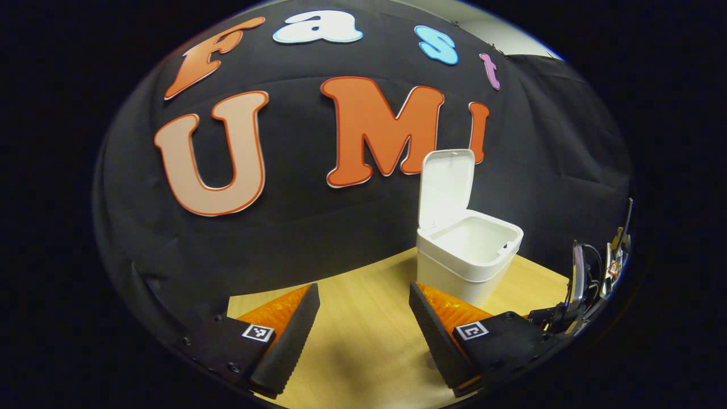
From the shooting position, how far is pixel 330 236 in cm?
51.7

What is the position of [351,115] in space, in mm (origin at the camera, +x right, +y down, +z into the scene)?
(-26, -243, 369)

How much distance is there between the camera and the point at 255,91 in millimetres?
254

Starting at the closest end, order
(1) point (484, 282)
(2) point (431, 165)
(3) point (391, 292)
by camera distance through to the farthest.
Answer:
(1) point (484, 282) < (2) point (431, 165) < (3) point (391, 292)

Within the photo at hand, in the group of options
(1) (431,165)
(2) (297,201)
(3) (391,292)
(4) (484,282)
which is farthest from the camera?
(3) (391,292)

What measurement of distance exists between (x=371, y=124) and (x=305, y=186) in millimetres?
236

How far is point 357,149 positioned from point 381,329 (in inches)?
22.02

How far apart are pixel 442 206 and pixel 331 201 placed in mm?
276

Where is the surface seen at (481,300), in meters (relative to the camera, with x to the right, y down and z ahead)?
(0.294, 0.261, 0.325)

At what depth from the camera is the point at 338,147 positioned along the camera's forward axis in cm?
39.8

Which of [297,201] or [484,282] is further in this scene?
[297,201]

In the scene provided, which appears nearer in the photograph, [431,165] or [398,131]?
[431,165]

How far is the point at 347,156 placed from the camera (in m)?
0.417

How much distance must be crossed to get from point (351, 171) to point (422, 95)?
33.5 centimetres

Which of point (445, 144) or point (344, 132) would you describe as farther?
point (445, 144)

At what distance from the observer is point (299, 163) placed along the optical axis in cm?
38.2

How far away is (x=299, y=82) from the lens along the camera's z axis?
286mm

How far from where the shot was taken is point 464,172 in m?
0.391

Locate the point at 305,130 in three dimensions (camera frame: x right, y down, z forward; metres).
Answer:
(-0.125, -0.194, 0.351)

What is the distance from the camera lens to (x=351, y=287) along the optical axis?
1.900ft

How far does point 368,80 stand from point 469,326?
505 millimetres

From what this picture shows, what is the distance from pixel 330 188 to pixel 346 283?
0.391 metres

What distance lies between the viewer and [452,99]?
456 mm
